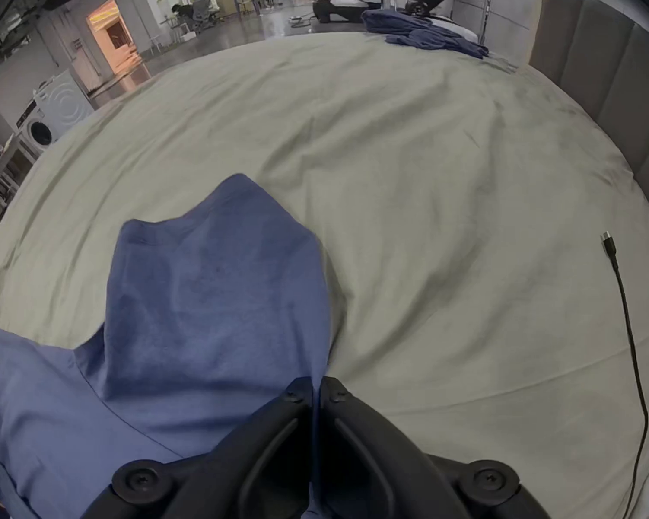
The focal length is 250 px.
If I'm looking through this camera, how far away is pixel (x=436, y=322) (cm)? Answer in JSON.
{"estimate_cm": 12.9}

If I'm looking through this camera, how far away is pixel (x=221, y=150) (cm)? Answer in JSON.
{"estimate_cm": 21.9}

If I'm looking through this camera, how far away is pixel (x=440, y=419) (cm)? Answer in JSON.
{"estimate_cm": 10.4}

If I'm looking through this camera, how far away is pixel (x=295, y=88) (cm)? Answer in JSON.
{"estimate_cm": 27.4}

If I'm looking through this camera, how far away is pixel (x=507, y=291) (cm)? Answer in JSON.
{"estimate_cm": 13.3}

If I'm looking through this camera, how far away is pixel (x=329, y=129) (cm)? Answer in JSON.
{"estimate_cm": 21.7}

